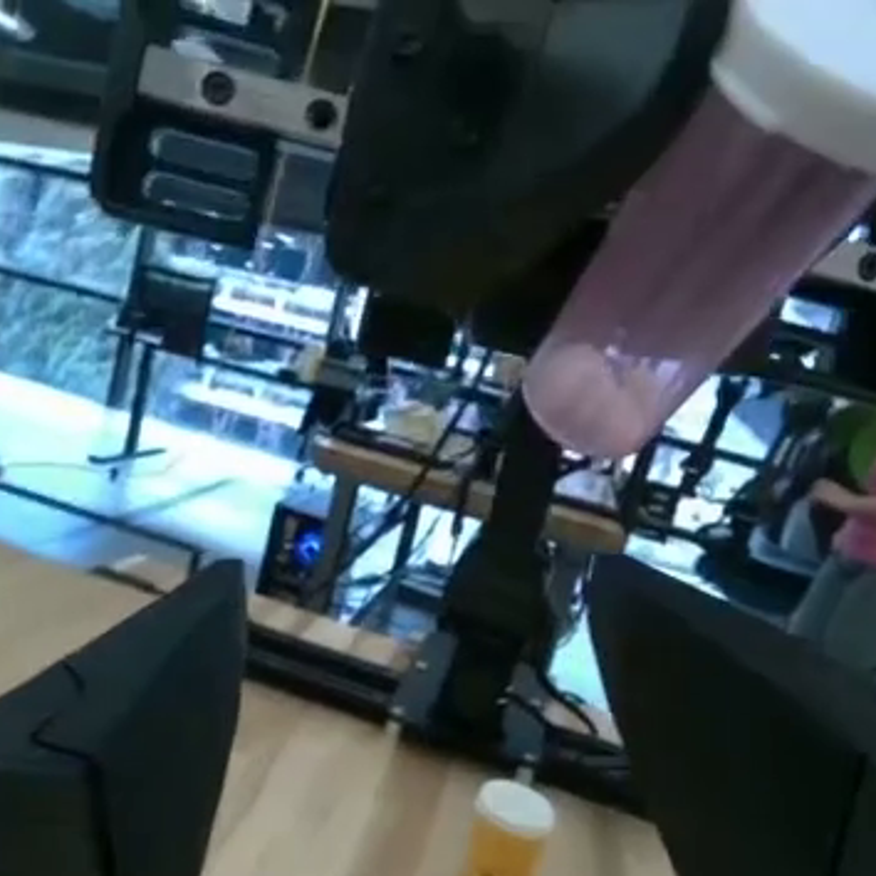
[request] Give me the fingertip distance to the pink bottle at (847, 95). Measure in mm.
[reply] About 75 mm
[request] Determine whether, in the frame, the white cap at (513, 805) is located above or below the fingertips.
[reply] Below
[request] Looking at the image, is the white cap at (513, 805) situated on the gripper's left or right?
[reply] Right
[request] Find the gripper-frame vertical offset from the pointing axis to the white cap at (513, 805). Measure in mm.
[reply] Down 297 mm
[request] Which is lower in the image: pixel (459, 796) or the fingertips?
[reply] Pixel (459, 796)
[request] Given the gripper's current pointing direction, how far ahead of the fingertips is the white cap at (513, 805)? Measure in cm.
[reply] About 27.2 cm
